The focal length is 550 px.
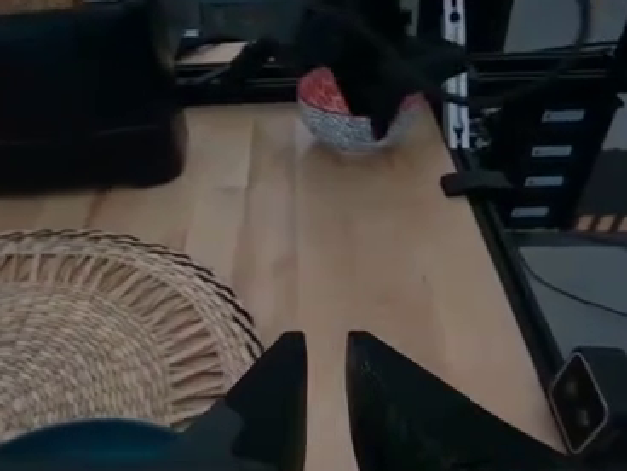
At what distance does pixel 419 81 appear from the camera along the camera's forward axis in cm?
40.4

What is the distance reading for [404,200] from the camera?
49.8 centimetres

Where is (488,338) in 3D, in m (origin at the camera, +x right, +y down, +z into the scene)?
(0.117, 0.070, 0.375)

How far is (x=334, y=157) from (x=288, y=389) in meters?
0.486

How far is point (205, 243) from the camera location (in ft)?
1.482

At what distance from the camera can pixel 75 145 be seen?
489 mm

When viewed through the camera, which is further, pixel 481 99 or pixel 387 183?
pixel 481 99

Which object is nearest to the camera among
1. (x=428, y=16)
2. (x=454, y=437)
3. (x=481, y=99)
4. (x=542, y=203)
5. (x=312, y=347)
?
(x=454, y=437)

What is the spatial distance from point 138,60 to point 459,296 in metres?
0.319

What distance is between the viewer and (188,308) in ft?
1.284

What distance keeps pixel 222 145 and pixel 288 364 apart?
507 mm

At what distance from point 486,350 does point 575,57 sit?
459 millimetres

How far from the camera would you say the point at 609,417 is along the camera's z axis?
0.272 meters

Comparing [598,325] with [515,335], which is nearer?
[515,335]

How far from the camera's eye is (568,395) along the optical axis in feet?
1.013

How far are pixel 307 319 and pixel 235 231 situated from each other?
11.7 cm

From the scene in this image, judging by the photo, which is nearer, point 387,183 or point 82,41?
point 82,41

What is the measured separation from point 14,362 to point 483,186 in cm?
39.9

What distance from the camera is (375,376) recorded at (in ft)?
0.274

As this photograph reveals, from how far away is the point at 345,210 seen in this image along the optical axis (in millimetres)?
485

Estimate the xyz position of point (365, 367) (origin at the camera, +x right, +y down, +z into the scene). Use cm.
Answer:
(0.8, 2.1, 8.8)

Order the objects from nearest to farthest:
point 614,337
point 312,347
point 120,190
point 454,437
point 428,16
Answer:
point 454,437
point 312,347
point 120,190
point 428,16
point 614,337

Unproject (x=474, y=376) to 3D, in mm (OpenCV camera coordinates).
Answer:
(102, 89, 350)
